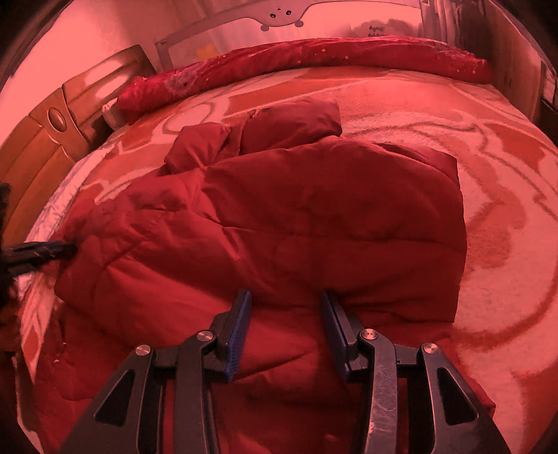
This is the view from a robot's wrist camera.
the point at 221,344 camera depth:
2.9in
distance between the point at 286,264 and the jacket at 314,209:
1.4in
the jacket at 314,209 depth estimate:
4.7in
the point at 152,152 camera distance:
16.7in
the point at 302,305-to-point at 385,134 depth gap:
5.6in
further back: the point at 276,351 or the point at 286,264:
The point at 286,264
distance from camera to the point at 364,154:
4.3in
